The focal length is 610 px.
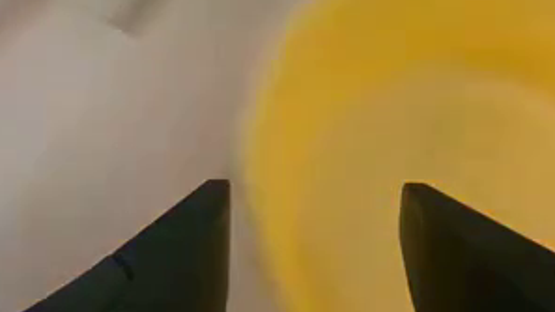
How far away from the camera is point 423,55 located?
0.527 feet

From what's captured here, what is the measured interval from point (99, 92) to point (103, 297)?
106mm

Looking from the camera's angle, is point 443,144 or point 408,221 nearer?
point 408,221

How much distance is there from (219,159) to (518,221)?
76 mm

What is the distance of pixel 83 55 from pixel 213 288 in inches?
3.90

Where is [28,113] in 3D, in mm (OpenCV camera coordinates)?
(-66, -11, 158)

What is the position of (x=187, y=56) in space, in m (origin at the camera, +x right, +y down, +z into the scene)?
(-0.025, -0.028, 0.168)

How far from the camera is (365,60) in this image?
0.504ft

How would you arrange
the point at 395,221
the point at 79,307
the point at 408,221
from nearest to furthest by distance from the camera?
the point at 79,307 < the point at 408,221 < the point at 395,221

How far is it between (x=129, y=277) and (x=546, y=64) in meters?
0.131

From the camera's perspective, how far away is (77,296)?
0.066 m

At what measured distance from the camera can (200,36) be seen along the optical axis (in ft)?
0.559

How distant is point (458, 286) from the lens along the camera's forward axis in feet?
0.276

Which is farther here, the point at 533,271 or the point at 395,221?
the point at 395,221

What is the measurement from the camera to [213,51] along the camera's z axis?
6.64 inches

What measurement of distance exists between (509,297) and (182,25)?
0.125 meters

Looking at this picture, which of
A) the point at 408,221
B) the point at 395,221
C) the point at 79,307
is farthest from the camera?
the point at 395,221

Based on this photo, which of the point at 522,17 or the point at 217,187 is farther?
the point at 522,17

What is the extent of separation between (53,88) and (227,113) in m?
0.047

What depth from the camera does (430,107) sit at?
162 millimetres

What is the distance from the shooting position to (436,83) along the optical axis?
164 millimetres

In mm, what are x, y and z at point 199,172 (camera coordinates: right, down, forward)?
(-20, 4, 155)

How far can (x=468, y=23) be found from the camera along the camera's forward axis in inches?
6.10
